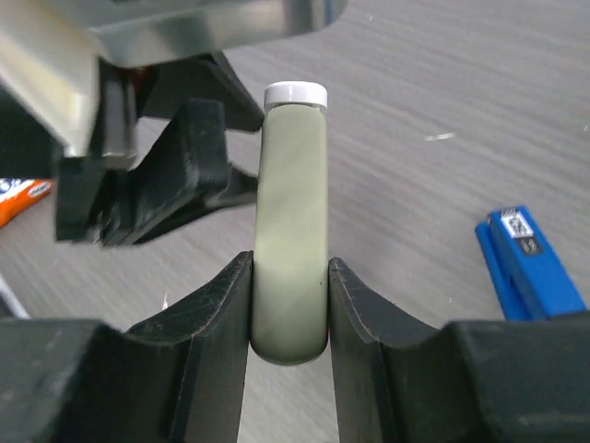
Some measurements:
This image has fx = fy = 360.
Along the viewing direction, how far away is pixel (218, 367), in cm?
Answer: It's roughly 8.3 centimetres from the lens.
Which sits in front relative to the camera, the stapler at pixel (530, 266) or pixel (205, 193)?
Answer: That would be pixel (205, 193).
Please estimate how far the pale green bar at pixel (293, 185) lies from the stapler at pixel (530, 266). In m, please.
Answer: About 0.176 metres.
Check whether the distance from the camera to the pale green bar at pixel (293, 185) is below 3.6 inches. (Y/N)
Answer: N
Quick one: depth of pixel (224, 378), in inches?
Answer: 3.6 inches.
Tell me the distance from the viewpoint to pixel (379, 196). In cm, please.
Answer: Roughly 31.5 centimetres from the viewpoint.
